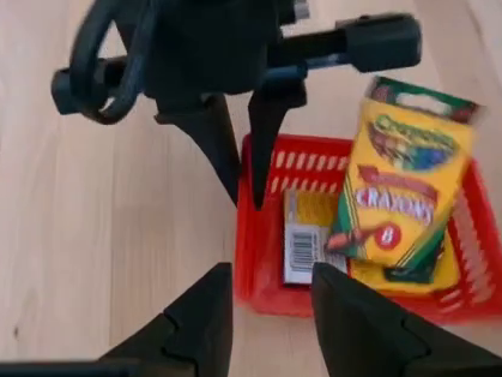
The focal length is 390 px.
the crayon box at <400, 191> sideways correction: 8.0cm right
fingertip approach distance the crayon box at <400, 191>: 11.7cm
